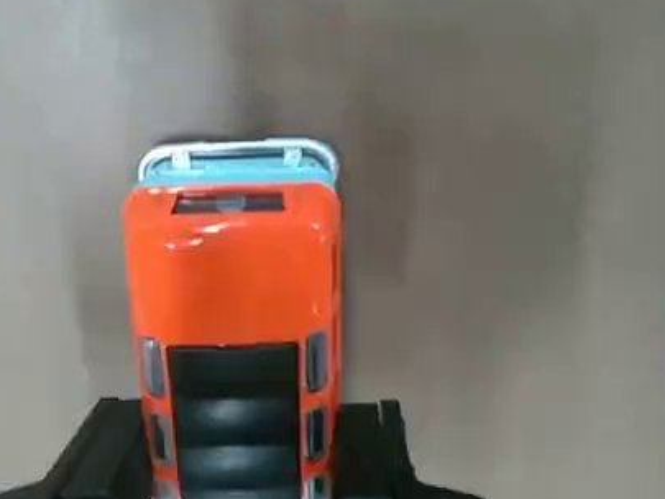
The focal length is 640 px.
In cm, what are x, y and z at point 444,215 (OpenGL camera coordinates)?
(3.2, 1.0, -18.4)

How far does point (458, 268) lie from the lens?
0.623 feet

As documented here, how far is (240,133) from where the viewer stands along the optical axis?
169mm

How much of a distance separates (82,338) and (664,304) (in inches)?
6.94

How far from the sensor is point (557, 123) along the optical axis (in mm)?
178

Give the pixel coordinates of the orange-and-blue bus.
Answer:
(233, 375)

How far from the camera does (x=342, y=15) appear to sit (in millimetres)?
162

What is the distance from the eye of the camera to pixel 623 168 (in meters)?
0.185

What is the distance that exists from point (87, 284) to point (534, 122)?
134 millimetres

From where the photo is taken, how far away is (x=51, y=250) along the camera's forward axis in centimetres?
17.4

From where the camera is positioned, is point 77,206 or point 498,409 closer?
point 77,206

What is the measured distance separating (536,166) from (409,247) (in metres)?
0.042

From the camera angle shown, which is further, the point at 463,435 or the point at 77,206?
the point at 463,435

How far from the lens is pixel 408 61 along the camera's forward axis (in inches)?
6.62

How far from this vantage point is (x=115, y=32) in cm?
15.7

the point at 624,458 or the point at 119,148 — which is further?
the point at 624,458

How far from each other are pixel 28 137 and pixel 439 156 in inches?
4.40

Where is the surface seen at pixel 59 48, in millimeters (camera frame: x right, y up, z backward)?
(-70, 52, -157)
